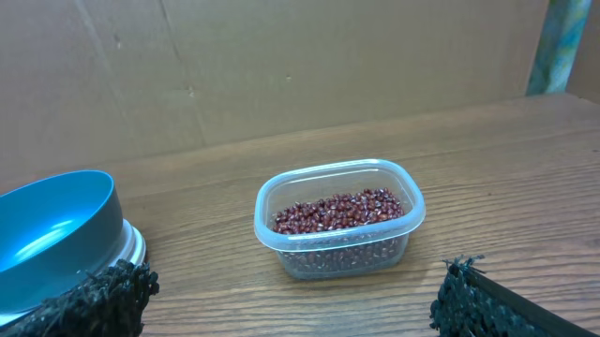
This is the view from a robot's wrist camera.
Q1. Sideways move to line up with the deep blue bowl at pixel column 61, row 215, please. Report lengths in cm. Reply in plain English.
A1. I'd say 29.3 cm to the left.

Q2. From the fingertips, how far forward (along the gripper axis) is the deep blue bowl at pixel column 61, row 215, in cm? Reply in plain English.
A2. Roughly 23.9 cm ahead of the tips.

